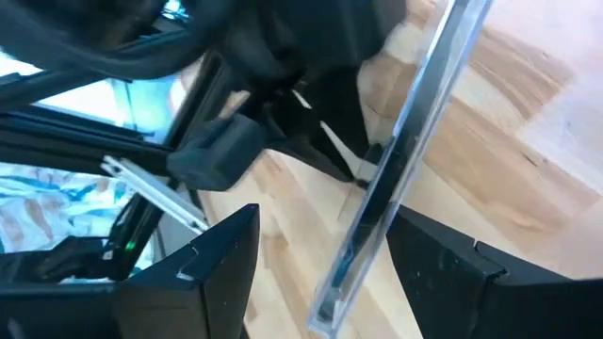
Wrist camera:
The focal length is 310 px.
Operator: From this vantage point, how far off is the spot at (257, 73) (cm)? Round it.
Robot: That's 16 cm.
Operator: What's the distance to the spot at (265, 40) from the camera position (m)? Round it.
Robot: That's 0.16 m.
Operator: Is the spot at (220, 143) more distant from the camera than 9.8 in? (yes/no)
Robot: No
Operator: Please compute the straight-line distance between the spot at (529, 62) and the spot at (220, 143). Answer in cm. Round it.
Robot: Roughly 18 cm.
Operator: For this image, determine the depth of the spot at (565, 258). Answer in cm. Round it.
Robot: Approximately 14 cm.
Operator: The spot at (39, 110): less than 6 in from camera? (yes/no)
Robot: No
